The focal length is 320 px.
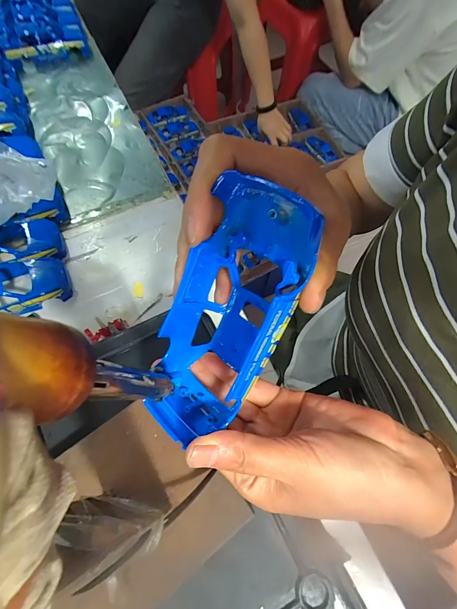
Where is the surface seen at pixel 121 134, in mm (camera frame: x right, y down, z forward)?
(-154, -247, 458)

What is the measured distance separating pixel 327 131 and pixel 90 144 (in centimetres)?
101.7

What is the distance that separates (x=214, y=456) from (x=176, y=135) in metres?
1.072

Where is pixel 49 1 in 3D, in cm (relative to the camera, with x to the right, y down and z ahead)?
(-33.1, -56.2, 58.7)

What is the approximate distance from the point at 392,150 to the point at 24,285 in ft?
1.329

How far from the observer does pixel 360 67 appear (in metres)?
1.067

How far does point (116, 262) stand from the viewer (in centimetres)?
37.8

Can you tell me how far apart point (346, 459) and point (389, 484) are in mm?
22

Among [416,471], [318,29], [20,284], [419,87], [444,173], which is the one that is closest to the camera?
[416,471]

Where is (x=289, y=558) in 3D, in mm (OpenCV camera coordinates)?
(37, 156, 195)

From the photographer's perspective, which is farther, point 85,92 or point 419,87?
point 419,87

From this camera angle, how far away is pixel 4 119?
420 mm

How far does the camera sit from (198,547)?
183 mm

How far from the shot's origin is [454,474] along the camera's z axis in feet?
0.588

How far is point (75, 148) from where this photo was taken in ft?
1.459

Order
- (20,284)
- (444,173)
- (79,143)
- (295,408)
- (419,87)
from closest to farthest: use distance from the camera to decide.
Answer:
(295,408), (444,173), (20,284), (79,143), (419,87)

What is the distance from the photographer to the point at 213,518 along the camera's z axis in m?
0.187

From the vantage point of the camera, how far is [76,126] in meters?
0.465

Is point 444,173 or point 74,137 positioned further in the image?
point 74,137

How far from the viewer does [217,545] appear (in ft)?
0.604

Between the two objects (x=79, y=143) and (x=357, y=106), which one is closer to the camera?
(x=79, y=143)

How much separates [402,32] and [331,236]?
1252 millimetres

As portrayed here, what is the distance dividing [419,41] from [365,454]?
1.364 metres
